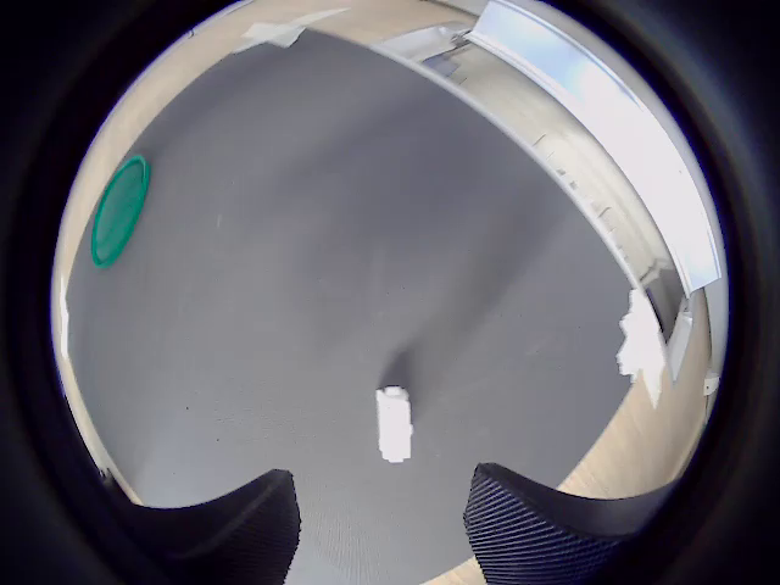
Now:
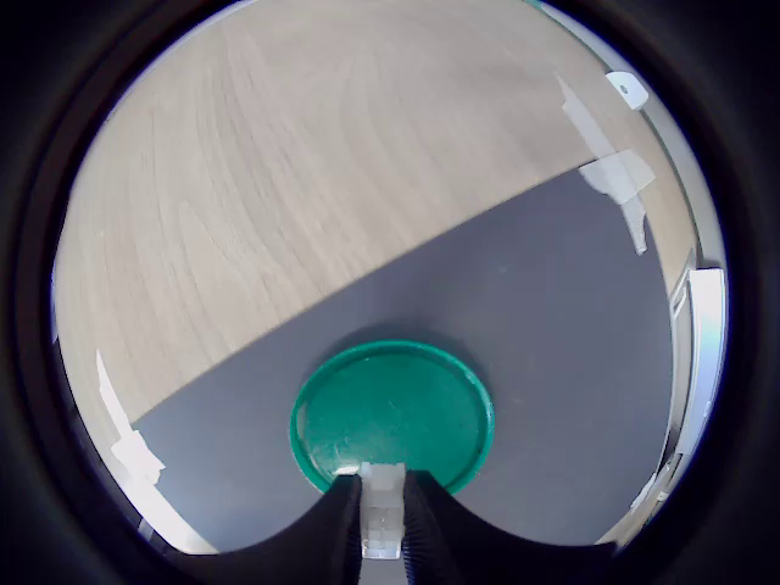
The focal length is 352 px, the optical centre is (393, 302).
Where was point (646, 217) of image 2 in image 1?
[314, 26]
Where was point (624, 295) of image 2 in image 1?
[263, 66]
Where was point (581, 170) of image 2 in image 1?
[236, 48]
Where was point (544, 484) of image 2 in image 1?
[192, 217]
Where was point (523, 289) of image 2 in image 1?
[175, 112]
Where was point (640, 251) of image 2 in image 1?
[294, 41]
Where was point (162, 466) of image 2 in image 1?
[69, 315]
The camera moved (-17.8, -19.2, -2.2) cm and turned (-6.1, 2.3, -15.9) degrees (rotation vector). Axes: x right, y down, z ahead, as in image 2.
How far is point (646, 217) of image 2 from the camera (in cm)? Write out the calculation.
Match in image 1: (314, 26)
Lens distortion: too large to triangulate
Depth by eye ≈ 15.3 cm
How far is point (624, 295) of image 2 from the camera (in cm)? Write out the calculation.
Match in image 1: (263, 66)
Lens distortion: too large to triangulate
Depth by eye ≈ 15.1 cm
